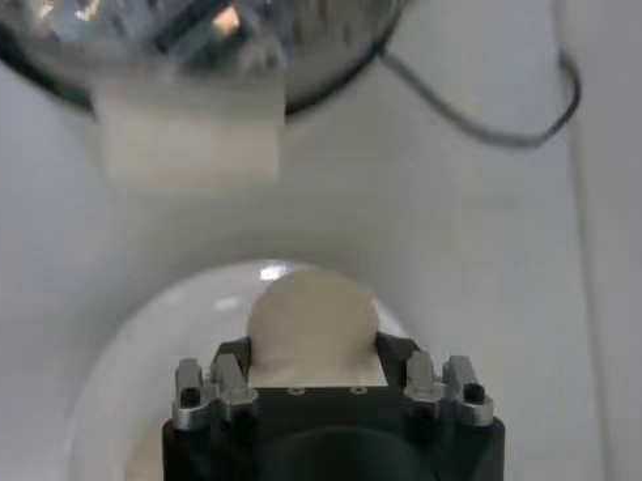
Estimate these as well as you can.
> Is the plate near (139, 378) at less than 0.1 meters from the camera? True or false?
false
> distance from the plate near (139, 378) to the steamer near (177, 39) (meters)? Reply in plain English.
roughly 0.276 meters
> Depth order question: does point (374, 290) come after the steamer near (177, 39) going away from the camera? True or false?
true
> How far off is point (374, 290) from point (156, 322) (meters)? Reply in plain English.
The distance is about 0.200 meters.
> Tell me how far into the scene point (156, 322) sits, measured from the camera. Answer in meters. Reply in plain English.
Roughly 0.343 meters from the viewpoint.
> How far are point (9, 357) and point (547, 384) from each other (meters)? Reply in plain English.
Around 0.506 meters, point to point.
